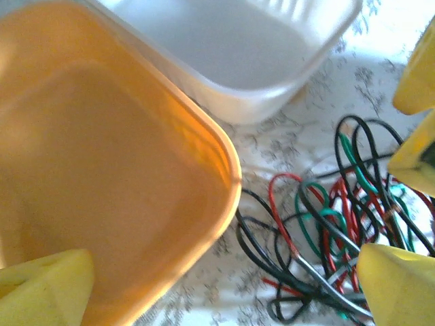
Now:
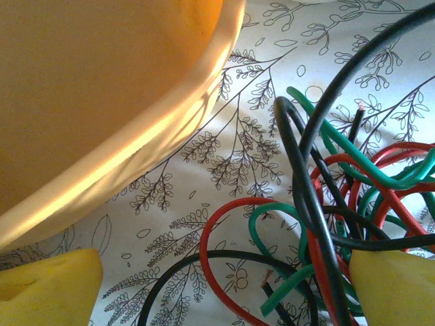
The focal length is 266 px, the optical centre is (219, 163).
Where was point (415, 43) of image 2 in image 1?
[305, 142]
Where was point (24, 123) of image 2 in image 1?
[75, 206]
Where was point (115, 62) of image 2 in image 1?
[131, 165]
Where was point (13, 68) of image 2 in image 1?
[68, 172]
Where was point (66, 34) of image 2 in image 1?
[101, 150]
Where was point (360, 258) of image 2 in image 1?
on the gripper
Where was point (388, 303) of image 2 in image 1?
on the gripper
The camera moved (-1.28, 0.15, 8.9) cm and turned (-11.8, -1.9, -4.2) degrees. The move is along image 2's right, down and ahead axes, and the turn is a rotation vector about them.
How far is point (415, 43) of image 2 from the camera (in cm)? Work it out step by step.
Same point in image 1: (305, 142)
Lens distortion: small
Without the rotation = (305, 142) rotated by (11.8, 1.9, 4.2) degrees = (322, 92)
Disparity in x = 322 − 415 = -93 px
Pixels from centre = 322 − 219 = 103 px
Depth = (focal length × move right − pixels from centre × move ahead) ÷ disparity = (266 × (-1.28) − 103 × 8.9) ÷ (-93) = (-340.48 − 916.7) ÷ (-93) = -1257.18 ÷ (-93) = 13.5 cm
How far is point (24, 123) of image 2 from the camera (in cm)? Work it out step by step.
Same point in image 1: (75, 206)
Lens distortion: small
Without the rotation = (75, 206) rotated by (11.8, 1.9, 4.2) degrees = (87, 141)
Disparity in x = 87 − 24 = 63 px
Pixels from centre = 87 − 219 = -132 px
Depth = (focal length × move right − pixels from centre × move ahead) ÷ disparity = (266 × (-1.28) − (-132) × 8.9) ÷ 63 = (-340.48 − (-1174.8)) ÷ 63 = 834.32 ÷ 63 = 13.2 cm
